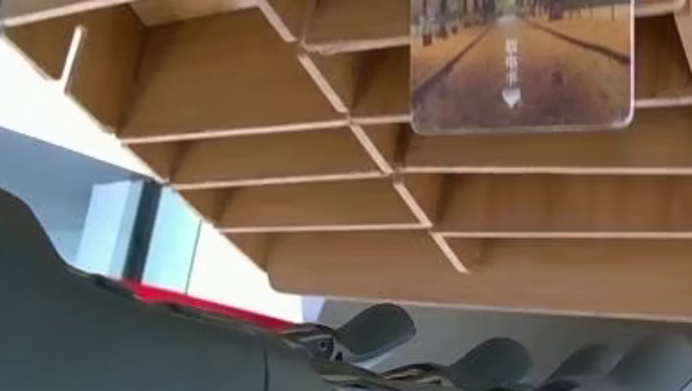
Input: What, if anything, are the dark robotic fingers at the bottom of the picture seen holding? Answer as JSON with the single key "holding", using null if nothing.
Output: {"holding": null}
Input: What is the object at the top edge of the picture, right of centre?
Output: A card with a tree-lined path picture
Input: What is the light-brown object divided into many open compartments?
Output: A wooden rack
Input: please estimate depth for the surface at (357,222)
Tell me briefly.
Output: The camera is 27.5 centimeters from the surface at (357,222).
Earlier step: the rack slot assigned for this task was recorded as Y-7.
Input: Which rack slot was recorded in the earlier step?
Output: Y-7
